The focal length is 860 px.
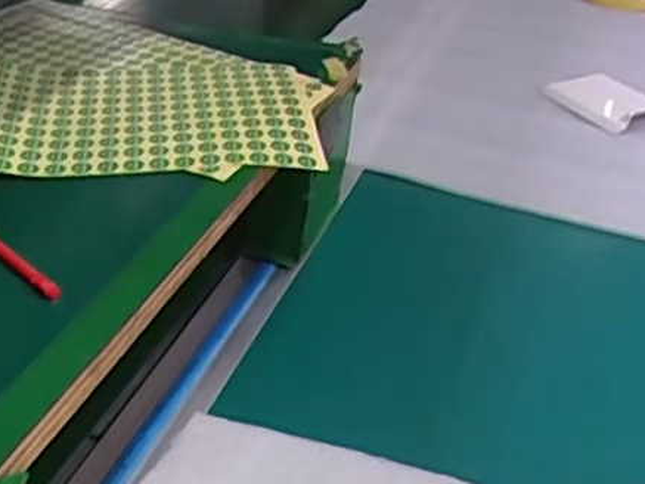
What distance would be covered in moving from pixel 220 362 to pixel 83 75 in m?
0.182

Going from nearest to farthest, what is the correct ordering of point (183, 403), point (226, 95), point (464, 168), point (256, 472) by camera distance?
point (256, 472), point (183, 403), point (226, 95), point (464, 168)

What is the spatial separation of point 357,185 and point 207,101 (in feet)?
0.604

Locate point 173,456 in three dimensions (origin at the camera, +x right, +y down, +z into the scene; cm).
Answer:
(-6.8, 9.8, 39.6)

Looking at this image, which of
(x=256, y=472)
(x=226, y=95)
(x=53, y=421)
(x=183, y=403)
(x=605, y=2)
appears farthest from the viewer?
(x=605, y=2)

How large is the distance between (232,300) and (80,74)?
15.7cm

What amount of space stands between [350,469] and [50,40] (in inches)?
12.86

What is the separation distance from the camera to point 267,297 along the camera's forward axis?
51.1 cm

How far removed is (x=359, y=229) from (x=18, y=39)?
246 mm

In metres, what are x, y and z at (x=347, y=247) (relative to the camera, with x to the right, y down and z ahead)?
(0.017, 0.003, 0.571)

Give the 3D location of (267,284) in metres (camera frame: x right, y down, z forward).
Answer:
(-0.033, 0.025, 0.522)

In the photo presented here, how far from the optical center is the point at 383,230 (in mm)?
572

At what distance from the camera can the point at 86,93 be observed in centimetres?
47.2

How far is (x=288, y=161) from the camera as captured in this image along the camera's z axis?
0.424 meters

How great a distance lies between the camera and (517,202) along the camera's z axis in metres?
0.618

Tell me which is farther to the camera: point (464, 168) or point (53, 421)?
point (464, 168)

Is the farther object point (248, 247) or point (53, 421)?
point (248, 247)

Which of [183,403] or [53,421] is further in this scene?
[183,403]

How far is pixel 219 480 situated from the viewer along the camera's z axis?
386 millimetres

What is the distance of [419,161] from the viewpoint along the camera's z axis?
665 mm

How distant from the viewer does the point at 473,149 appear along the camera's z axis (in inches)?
26.84

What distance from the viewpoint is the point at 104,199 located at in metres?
0.397

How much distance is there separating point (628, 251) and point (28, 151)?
385 millimetres
